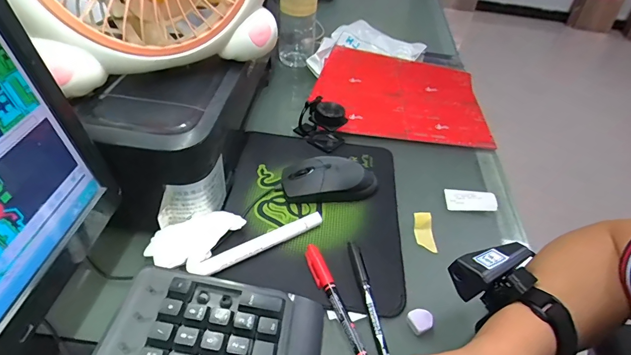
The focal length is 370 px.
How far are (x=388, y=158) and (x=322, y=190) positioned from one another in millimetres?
129

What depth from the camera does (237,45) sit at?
1.245 ft

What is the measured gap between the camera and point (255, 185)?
1.443 ft

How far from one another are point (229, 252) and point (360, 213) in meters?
0.148

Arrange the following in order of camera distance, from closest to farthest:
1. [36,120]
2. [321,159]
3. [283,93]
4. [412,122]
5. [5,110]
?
[5,110]
[36,120]
[321,159]
[412,122]
[283,93]

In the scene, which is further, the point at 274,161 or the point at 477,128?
the point at 477,128

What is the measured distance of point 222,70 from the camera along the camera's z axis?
1.272ft

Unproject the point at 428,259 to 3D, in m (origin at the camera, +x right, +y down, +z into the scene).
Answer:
(0.120, 0.086, 0.391)

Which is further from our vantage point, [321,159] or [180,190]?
[321,159]

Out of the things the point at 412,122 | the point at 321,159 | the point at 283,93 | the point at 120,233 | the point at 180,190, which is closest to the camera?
the point at 180,190

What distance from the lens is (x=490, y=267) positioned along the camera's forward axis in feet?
0.951

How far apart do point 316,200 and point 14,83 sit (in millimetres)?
283

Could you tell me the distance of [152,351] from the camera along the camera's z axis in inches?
10.21

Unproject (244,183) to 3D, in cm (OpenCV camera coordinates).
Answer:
(-8.4, 0.7, 43.9)

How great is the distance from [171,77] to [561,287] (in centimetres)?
39.2

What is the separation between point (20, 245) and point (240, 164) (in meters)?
0.255

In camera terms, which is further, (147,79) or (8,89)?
(147,79)

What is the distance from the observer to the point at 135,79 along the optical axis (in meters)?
0.350

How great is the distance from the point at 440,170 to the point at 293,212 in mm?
208

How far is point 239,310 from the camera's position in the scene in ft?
0.969

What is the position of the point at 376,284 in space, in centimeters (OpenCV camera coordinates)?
(5.7, 10.1, 34.8)

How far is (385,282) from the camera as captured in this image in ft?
1.157

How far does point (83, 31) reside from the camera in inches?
11.34
